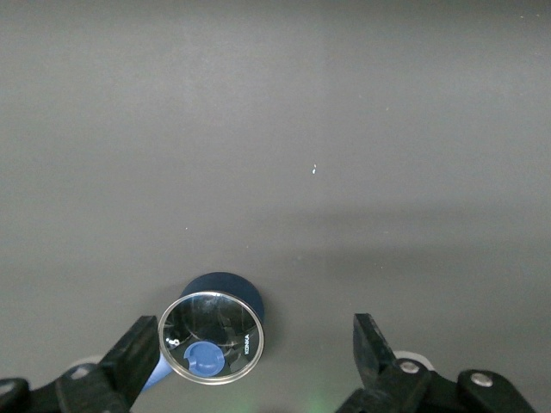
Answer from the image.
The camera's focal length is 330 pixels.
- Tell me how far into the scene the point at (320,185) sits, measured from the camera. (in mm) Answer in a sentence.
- The camera is separated from the point at (320,185) by 554 millimetres.
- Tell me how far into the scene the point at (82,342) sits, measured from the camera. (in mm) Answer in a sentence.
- The camera is separated from the point at (82,342) by 637 millimetres.
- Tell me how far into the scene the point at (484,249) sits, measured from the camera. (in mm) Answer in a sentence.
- The camera is separated from the point at (484,249) by 575 millimetres.
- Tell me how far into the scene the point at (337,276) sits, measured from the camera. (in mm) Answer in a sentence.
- The camera is separated from the point at (337,276) by 593 millimetres.
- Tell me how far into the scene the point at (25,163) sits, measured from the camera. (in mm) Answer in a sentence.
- The camera is separated from the point at (25,163) by 554 millimetres.
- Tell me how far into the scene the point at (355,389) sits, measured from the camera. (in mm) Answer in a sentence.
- The camera is separated from the point at (355,389) by 650 millimetres.
